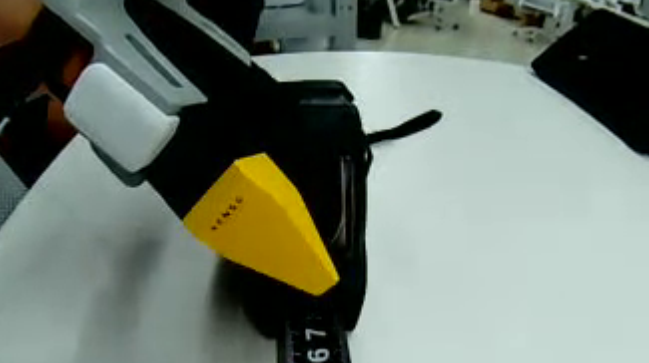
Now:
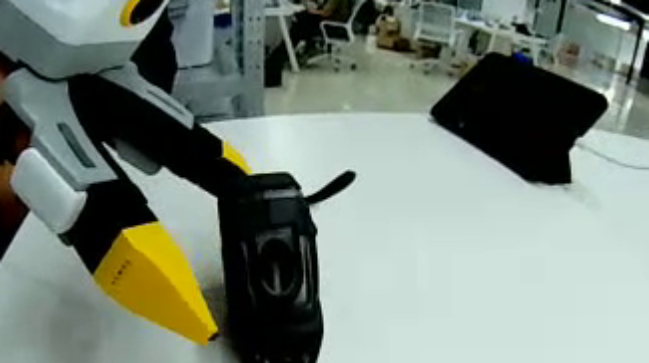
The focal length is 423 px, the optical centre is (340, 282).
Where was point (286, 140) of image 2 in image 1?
[375, 76]
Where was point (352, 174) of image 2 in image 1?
[437, 114]
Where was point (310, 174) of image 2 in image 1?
[391, 109]
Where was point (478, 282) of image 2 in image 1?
[573, 255]
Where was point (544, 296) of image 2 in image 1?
[647, 285]
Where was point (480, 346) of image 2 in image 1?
[567, 336]
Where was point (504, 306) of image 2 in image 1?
[601, 290]
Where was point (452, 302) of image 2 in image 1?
[539, 275]
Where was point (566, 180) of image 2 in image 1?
out of view
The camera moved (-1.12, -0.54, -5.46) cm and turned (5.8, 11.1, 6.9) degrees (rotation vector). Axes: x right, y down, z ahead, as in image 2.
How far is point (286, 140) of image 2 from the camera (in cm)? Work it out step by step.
Same point in image 1: (375, 76)
Lens distortion: too large to triangulate
Depth ≈ 48.1 cm
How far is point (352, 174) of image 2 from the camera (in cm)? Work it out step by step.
Same point in image 1: (437, 114)
Lens distortion: too large to triangulate
Depth ≈ 40.8 cm
